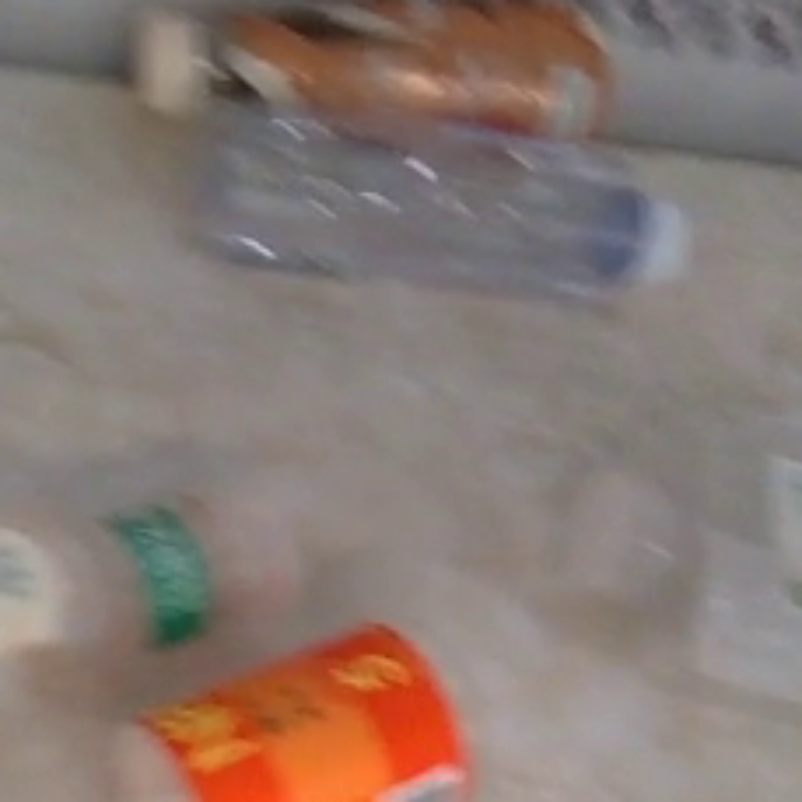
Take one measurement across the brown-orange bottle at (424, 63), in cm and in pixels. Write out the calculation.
Actual size ≈ 17.1 cm
Edge pixels: (134, 63), (614, 63)
Apparent size = 614 − 134 = 480 px
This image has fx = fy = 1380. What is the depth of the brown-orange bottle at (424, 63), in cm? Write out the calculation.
Depth = focal length × actual size / apparent size = 1380 × 17.1 / 480 = 49.2 cm
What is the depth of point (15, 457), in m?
0.42
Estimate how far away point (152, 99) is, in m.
0.48
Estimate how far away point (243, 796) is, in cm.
34.1
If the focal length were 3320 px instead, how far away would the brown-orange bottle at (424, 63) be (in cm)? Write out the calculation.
Depth = focal length × actual size / apparent size = 3320 × 17.1 / 480 = 118.3 cm
